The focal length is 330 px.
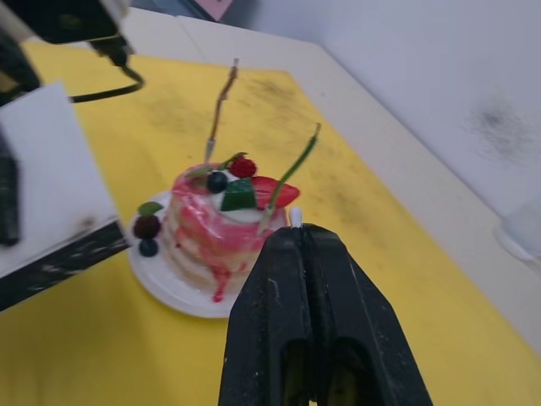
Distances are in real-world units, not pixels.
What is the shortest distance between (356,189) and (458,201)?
23.6 cm

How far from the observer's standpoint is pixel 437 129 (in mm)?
657

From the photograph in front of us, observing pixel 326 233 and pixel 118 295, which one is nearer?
pixel 326 233

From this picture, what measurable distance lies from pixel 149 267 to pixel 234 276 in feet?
0.195

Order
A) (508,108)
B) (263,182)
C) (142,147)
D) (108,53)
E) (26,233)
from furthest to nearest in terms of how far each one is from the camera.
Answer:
(508,108) > (142,147) > (263,182) > (108,53) > (26,233)

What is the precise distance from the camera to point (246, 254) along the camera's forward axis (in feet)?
0.672

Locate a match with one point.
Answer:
(294, 220)

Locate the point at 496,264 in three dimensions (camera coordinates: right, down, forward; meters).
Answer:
(0.314, 0.089, 0.454)

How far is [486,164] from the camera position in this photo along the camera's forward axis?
591mm

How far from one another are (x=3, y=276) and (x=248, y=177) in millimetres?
133

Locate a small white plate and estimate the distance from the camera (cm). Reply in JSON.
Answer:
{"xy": [170, 283], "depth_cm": 22.1}

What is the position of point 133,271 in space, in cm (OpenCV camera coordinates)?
(-9.3, 4.8, 22.2)

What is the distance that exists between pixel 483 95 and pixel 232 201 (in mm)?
594

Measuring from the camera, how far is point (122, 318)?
0.679ft

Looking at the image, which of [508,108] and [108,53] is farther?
[508,108]

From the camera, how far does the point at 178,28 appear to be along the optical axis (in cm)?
59.3

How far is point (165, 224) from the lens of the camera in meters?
0.226

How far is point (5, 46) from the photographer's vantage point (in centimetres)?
14.7

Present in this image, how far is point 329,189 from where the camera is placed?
40.0cm
